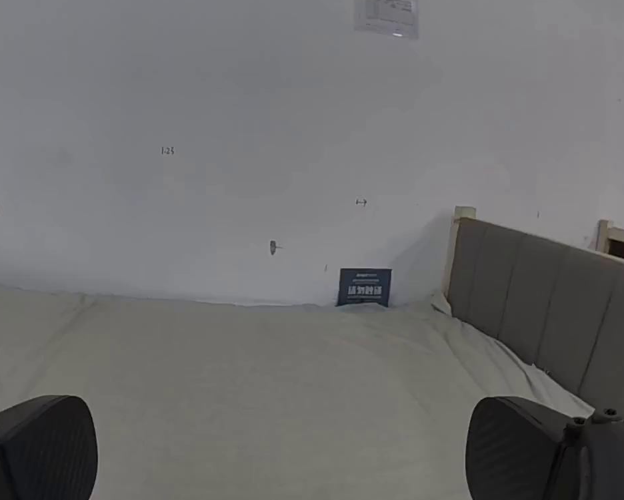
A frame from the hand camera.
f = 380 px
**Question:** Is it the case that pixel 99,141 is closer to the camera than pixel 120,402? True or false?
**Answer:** False

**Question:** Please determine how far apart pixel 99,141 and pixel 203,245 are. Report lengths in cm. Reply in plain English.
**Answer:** Estimated: 46.8 cm.

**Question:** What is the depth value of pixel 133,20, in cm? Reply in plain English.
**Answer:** Looks like 95.0 cm.

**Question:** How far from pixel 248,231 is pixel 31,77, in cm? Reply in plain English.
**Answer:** Roughly 90.4 cm in a straight line.

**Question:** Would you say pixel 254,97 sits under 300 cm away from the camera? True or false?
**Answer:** True

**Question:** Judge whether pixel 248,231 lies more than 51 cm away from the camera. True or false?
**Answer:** True

